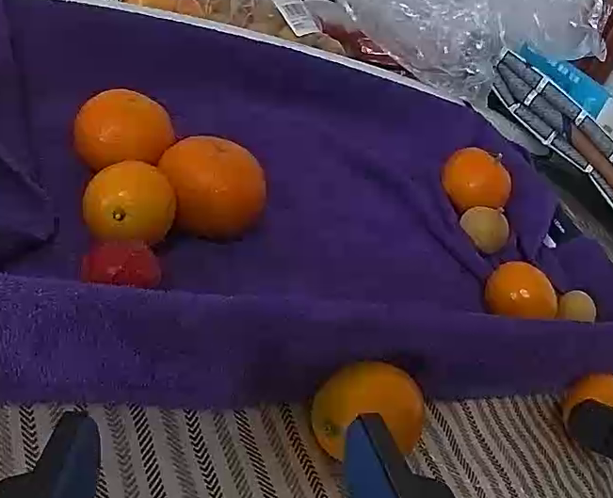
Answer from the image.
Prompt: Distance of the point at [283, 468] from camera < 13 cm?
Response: no

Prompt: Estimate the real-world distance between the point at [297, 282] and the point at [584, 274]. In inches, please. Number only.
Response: 7.5

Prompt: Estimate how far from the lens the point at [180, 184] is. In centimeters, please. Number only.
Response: 20.0

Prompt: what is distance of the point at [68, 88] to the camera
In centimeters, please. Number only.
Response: 25.3

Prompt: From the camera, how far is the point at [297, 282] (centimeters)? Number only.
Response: 22.1

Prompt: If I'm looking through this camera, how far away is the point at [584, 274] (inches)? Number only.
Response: 12.3

